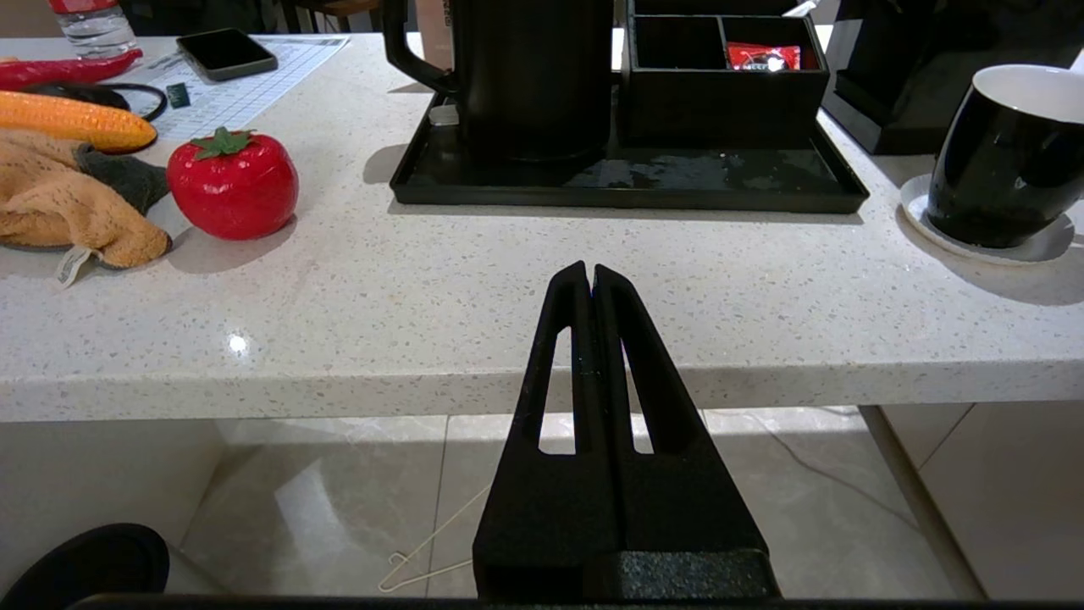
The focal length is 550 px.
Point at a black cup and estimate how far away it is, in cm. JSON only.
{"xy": [1007, 162], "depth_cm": 33.1}
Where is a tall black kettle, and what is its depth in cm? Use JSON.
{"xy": [533, 76], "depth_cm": 42.3}
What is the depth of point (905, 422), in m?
1.222
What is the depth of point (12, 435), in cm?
76.0
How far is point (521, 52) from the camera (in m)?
0.411
